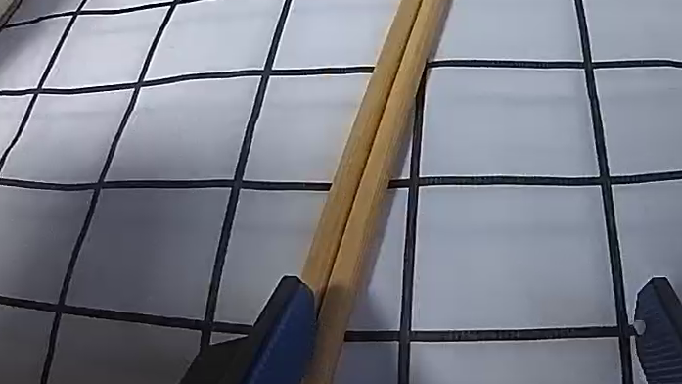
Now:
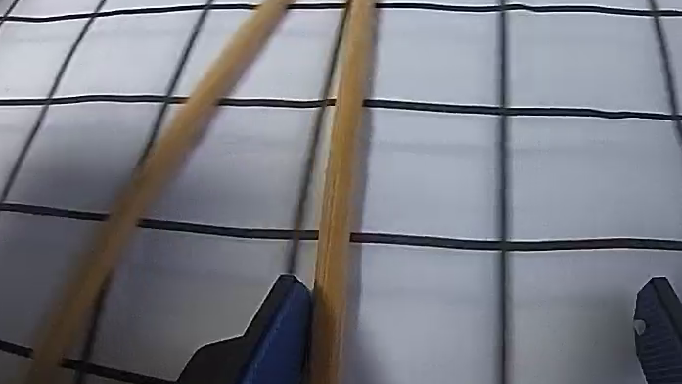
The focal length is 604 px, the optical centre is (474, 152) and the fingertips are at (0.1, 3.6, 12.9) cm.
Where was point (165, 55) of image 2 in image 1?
[257, 33]
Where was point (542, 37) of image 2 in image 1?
[608, 0]
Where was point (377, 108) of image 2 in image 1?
[468, 68]
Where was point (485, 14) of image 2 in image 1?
out of view
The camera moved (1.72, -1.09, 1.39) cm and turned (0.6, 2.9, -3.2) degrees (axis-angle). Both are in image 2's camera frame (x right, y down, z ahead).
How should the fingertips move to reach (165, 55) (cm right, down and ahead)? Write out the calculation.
In image 1: (257, 33)
Lens distortion: too large to triangulate
Estimated depth: about 16.5 cm
Right of the camera: about -9.4 cm
Down from the camera: about -3.0 cm
Offset = (right, down, depth) - fingertips = (-9.4, -3.0, 16.5) - (0.1, 3.6, 12.9) = (-9.5, -6.6, 3.6) cm
Would the fingertips close on that exact spot? no
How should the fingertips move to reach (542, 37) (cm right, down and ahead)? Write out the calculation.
In image 1: (608, 0)
Lens distortion: too large to triangulate
Estimated depth: about 17.2 cm
Right of the camera = (x - centre x) * depth / focal length = (542 - 474) * 17.2 / 604 = 1.9 cm
Down from the camera = (y - centre y) * depth / focal length = (37 - 152) * 17.2 / 604 = -3.3 cm
Offset = (right, down, depth) - fingertips = (1.9, -3.3, 17.2) - (0.1, 3.6, 12.9) = (1.8, -6.9, 4.3) cm
Would the fingertips close on that exact spot? no
